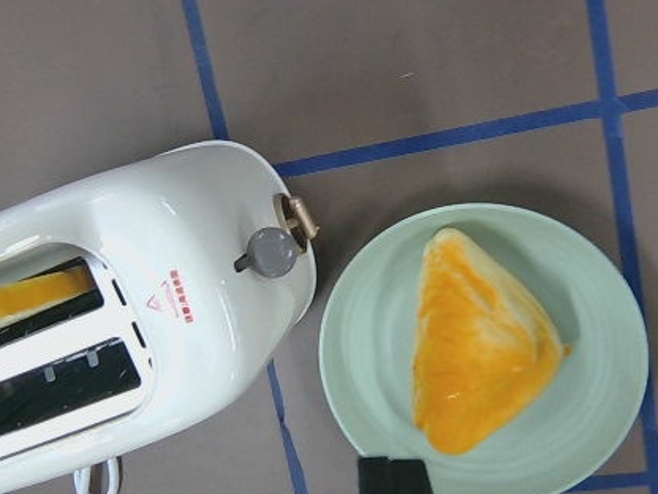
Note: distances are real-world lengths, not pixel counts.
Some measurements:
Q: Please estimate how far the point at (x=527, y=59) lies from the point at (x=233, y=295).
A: 23.0 cm
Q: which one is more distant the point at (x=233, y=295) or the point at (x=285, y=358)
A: The point at (x=285, y=358)
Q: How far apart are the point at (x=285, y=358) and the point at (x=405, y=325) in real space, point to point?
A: 8.9 cm
